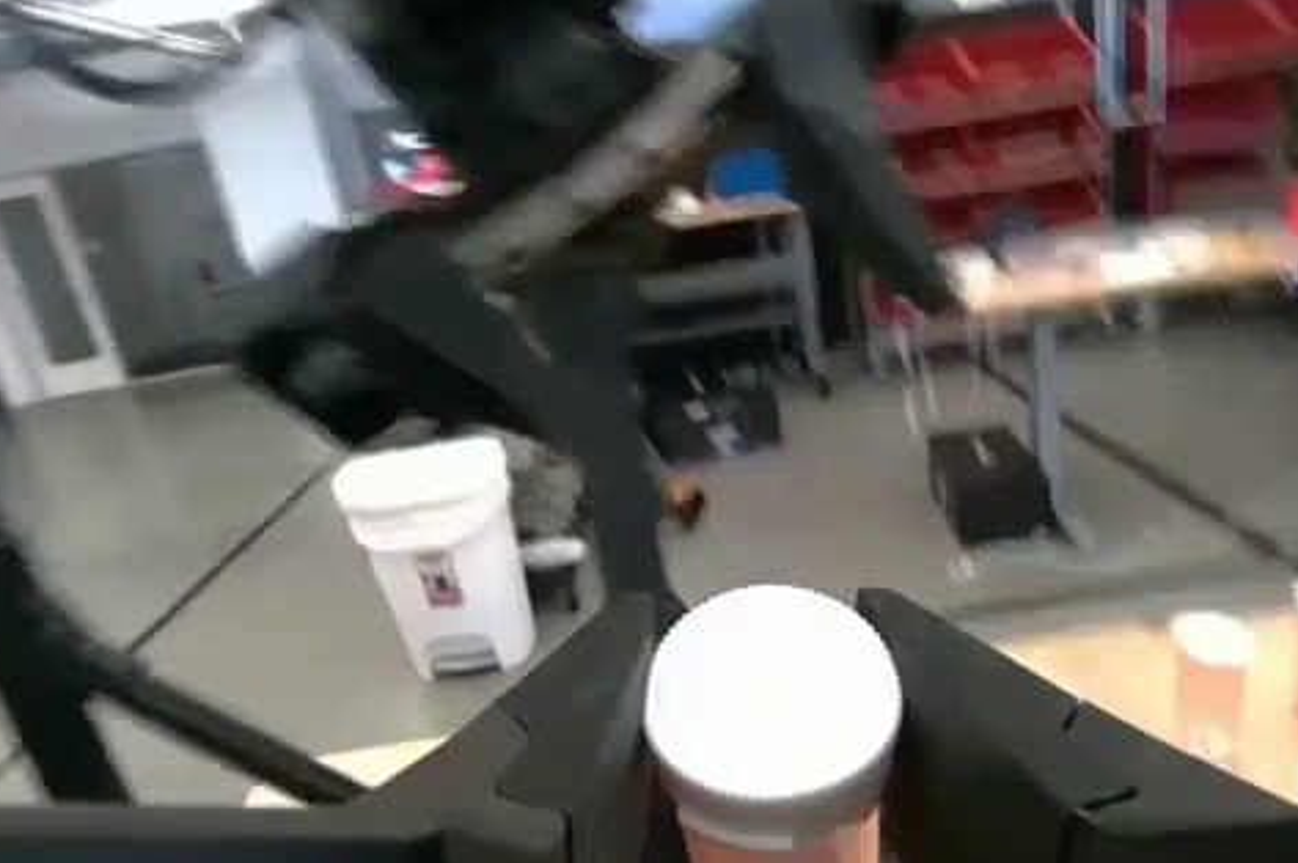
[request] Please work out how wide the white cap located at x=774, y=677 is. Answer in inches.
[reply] The width across the white cap located at x=774, y=677 works out to 1.0 in.
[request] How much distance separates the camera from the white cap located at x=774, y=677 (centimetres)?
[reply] The white cap located at x=774, y=677 has a depth from the camera of 9.0 cm.
